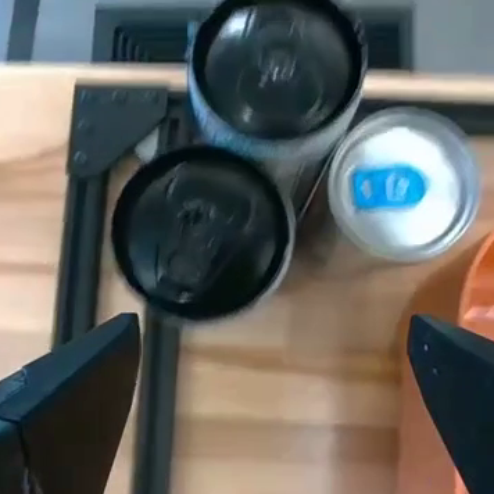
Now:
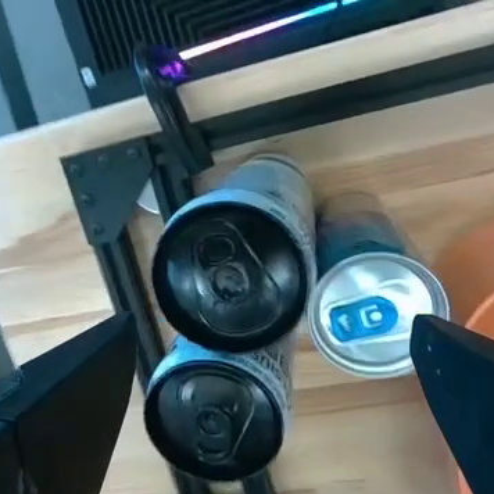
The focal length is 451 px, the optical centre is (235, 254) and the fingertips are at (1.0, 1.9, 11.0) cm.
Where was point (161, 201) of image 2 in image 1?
[160, 152]
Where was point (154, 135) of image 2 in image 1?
[177, 91]
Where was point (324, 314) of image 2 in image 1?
[345, 177]
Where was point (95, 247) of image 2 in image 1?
[70, 179]
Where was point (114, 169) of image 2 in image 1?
[126, 106]
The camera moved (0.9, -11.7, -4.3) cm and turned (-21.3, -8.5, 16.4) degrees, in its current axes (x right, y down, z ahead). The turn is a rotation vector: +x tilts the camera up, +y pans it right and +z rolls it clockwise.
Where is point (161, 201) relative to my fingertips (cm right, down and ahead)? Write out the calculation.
Match in image 1: (160, 152)
Lens distortion: small
With the camera's turn undone = (160, 152) rotated by (21.3, 8.5, -16.4) degrees = (165, -23)
Shift in y = -23 - 201 = -224 px
Pixels from centre = -23 - 254 = -277 px
Depth = (focal length * move down - pixels from centre * move ahead) / shift = (451 * (-11.7) - (-277) * (-4.3)) / (-224) = (-5276.7 - 1191.1) / (-224) = -6467.8 / (-224) = 28.9 cm
Right of the camera = (x - centre x) * depth / focal length = (161 - 235) * 28.9 / 451 = -4.7 cm
Down from the camera = (y - centre y) * depth / focal length = (201 - 254) * 28.9 / 451 = -3.4 cm
From the fingertips = (right, down, depth) - fingertips = (-4.7, -3.4, 28.9) - (1.0, 1.9, 11.0) = (-5.7, -5.3, 17.9) cm
Between the fingers? no
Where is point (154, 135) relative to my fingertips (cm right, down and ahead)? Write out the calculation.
Match in image 1: (177, 91)
Lens distortion: small
With the camera's turn undone = (177, 91) rotated by (21.3, 8.5, -16.4) degrees = (158, -111)
Shift in y = -111 - 135 = -246 px
Pixels from centre = -111 - 254 = -365 px
Depth = (focal length * move down - pixels from centre * move ahead) / shift = (451 * (-11.7) - (-365) * (-4.3)) / (-246) = (-5276.7 - 1569.5) / (-246) = -6846.2 / (-246) = 27.8 cm
Right of the camera = (x - centre x) * depth / focal length = (154 - 235) * 27.8 / 451 = -5.0 cm
Down from the camera = (y - centre y) * depth / focal length = (135 - 254) * 27.8 / 451 = -7.3 cm
From the fingertips = (right, down, depth) - fingertips = (-5.0, -7.3, 27.8) - (1.0, 1.9, 11.0) = (-6.0, -9.2, 16.8) cm
Between the fingers? no
